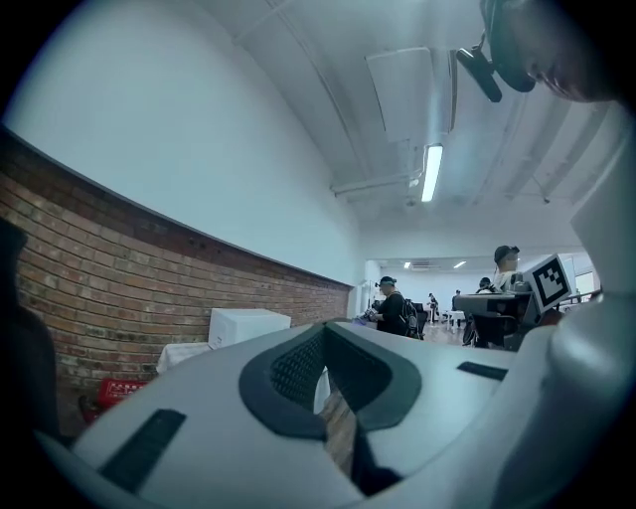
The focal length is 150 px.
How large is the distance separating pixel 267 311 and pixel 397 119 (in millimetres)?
2116

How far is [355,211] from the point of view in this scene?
11.957ft

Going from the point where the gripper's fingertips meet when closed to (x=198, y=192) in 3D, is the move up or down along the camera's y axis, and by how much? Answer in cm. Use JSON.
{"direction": "up", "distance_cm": 38.3}

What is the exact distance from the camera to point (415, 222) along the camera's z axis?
3.33 m

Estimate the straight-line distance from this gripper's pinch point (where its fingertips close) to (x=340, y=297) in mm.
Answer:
3097

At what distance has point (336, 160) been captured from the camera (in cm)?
220.1

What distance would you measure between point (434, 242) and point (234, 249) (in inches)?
152.45

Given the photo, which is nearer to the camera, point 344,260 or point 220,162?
point 220,162

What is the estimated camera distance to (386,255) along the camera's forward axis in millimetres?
3491

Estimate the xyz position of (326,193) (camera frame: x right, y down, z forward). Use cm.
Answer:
(8.0, -88.6, 218.5)

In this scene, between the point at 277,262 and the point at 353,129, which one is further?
the point at 353,129

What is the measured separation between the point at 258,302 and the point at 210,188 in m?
0.95

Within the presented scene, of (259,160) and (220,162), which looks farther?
(259,160)

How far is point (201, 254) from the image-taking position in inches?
31.71

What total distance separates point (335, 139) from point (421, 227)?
2.84m

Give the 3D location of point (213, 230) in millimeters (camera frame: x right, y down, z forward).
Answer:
(-625, -125, 757)

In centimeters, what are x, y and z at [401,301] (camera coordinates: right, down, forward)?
(100.5, 62.4, 168.7)

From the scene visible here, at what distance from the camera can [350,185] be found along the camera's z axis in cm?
223.1

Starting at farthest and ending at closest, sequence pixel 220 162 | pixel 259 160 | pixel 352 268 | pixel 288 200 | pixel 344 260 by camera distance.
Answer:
pixel 352 268 > pixel 344 260 > pixel 288 200 > pixel 259 160 > pixel 220 162

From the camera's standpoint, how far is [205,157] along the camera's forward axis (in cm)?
66.9

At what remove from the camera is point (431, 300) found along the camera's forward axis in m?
5.17

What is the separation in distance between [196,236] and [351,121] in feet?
7.33

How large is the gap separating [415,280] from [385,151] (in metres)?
5.47

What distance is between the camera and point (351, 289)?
3636 millimetres

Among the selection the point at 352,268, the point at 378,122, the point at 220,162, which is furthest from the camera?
the point at 352,268

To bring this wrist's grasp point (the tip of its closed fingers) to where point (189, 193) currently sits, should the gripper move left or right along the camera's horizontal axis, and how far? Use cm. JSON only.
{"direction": "left", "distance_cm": 71.1}

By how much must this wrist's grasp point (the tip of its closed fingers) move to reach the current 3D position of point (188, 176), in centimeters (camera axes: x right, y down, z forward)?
(-72.2, -45.9, 49.1)
